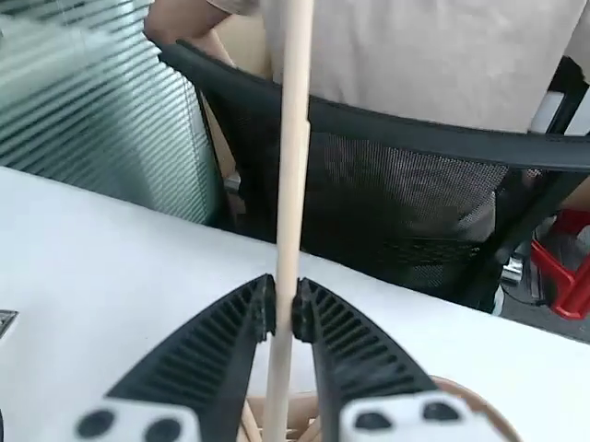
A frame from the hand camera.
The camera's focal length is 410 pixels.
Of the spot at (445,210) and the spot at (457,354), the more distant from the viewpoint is the spot at (445,210).
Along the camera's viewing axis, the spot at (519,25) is 374 mm out.
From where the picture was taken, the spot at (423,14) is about 381 mm away.
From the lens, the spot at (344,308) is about 115 mm away.
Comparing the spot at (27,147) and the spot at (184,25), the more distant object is the spot at (27,147).
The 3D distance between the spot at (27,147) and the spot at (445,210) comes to 791 mm.
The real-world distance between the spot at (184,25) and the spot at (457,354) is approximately 482 mm.
